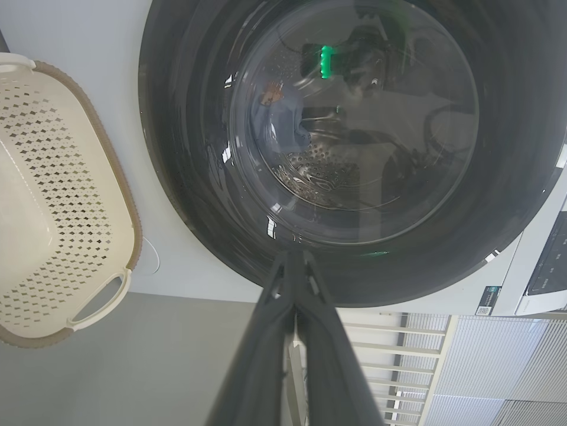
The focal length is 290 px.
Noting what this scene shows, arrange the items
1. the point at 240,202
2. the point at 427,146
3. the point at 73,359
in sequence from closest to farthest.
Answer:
the point at 427,146 < the point at 240,202 < the point at 73,359

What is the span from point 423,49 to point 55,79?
0.408 metres

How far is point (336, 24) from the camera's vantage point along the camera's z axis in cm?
30.1

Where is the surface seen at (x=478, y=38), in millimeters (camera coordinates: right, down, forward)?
(178, -160, 246)

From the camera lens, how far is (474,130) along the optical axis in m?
0.292

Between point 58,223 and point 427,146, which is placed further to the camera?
point 58,223

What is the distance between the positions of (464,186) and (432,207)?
43mm

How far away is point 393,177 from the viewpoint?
0.351 m

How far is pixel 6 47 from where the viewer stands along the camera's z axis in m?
0.377

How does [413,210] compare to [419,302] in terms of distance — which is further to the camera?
[419,302]

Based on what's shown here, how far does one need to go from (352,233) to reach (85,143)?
14.92 inches

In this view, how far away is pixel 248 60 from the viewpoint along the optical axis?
325 millimetres

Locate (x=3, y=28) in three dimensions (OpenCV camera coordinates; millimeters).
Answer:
(-358, -236, 365)

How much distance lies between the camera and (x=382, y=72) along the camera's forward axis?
31.2cm

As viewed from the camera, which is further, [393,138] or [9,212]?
[9,212]

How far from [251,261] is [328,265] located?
0.345 feet

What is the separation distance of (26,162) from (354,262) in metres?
0.478

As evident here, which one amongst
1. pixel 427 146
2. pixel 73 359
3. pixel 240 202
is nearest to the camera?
pixel 427 146

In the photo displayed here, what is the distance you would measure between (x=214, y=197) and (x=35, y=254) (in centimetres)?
29.2

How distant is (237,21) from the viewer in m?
0.286

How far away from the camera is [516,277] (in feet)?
1.235

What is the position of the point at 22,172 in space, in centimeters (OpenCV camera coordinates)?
(-37.1, -5.8, 42.4)

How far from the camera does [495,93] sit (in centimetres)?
26.4
